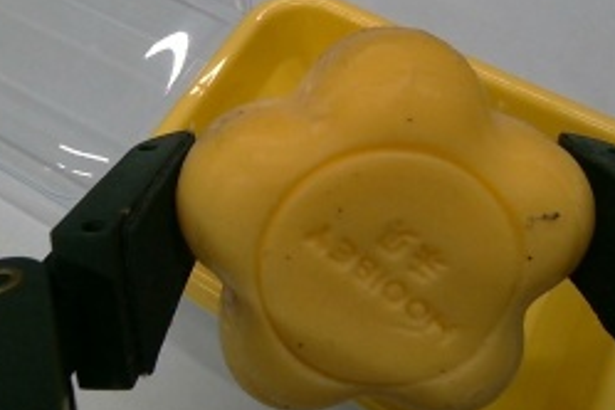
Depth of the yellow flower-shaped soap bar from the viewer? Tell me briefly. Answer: I'd say 6.9 centimeters.
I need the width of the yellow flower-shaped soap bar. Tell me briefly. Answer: I'd put it at 5.3 centimeters.
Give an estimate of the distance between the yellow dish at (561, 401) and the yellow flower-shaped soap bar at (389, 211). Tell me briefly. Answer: Around 8.9 centimeters.
